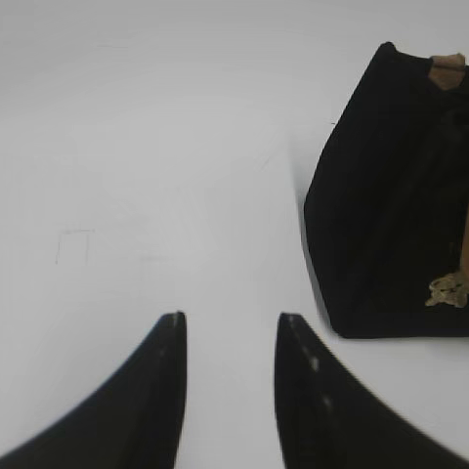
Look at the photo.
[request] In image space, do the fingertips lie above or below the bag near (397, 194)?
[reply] Below.
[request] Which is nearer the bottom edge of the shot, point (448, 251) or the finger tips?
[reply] The finger tips.
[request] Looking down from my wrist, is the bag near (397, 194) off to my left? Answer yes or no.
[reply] No.
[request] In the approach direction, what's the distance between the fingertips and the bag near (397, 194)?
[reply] 13.0 cm.
